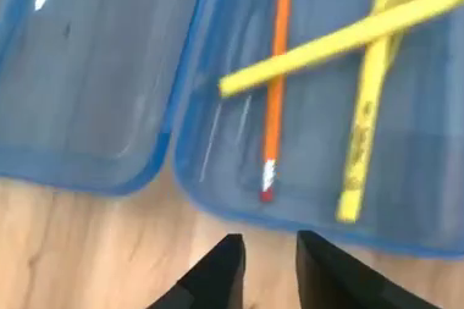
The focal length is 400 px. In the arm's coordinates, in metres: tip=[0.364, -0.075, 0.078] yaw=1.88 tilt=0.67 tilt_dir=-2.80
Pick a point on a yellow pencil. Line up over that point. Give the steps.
Yellow pencil: at (381, 50)
Spot straight below the gripper: (258, 276)
Gap right in the picture ≈ 0.065 m
Gap up in the picture ≈ 0.112 m
Picture right, in the arm's axes = (cos(yaw), sin(yaw)) = (cos(1.88), sin(1.88)) = (-0.304, 0.953)
Picture up, in the arm's axes = (-sin(yaw), cos(yaw)) = (-0.953, -0.304)
Move = gap right × picture right + gap up × picture up = 0.065 × (-0.304, 0.953) + 0.112 × (-0.953, -0.304) = (-0.126, 0.028) m
New position = tip + move = (0.364, -0.075) + (-0.126, 0.028) = (0.238, -0.047) m
Length of the move = √((-0.126)² + 0.028²) = 0.129 m
Lined up before the move (within 0.02 m)? 0.129 ≥ 0.02, so no
